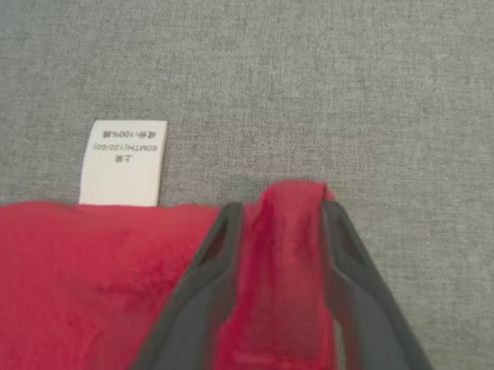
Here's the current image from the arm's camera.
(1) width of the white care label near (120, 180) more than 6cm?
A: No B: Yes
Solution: A: No
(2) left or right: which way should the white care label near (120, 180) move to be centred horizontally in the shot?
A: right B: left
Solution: A: right
